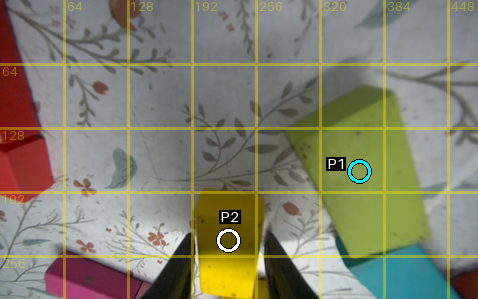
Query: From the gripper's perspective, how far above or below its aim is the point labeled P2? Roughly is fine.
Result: 18 millimetres up
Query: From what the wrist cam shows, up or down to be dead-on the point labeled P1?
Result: Up
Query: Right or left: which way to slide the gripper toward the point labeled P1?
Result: Right
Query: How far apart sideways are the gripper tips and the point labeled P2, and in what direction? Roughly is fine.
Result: 2 millimetres left
